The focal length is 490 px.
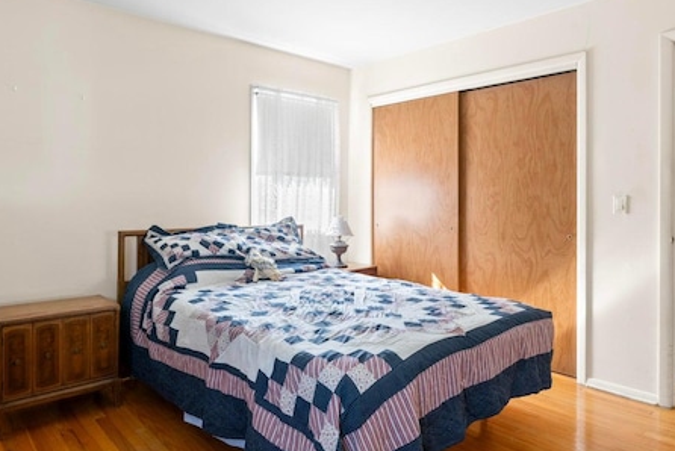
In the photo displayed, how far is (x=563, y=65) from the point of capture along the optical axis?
3.26m

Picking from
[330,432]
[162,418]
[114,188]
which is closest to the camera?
[330,432]

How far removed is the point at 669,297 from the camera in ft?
9.56

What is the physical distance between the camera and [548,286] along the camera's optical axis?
3.46m

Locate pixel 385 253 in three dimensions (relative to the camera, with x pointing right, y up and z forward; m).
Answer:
(0.44, -0.26, 4.56)

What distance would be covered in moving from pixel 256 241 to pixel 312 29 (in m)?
1.66

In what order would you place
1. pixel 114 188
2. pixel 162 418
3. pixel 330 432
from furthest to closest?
pixel 114 188, pixel 162 418, pixel 330 432

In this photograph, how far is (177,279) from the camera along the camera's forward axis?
2891 mm

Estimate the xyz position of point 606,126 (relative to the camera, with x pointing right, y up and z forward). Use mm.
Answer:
(1719, 638, 3107)

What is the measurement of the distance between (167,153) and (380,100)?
2004mm

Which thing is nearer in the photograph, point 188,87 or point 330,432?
point 330,432

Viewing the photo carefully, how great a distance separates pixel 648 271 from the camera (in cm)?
297

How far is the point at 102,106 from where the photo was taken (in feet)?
10.5

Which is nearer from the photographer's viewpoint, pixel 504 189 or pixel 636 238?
pixel 636 238

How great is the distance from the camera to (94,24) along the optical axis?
3.14 m

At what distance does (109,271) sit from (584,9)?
360 cm

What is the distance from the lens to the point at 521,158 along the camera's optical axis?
3560 mm

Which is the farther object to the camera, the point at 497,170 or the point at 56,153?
the point at 497,170

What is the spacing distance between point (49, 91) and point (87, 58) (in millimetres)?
334

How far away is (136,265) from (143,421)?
3.63 ft

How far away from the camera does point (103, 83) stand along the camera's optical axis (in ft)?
10.5

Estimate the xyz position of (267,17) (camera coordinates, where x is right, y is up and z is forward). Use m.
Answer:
(-0.50, 1.48, 3.38)

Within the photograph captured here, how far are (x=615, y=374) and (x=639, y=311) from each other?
0.44m
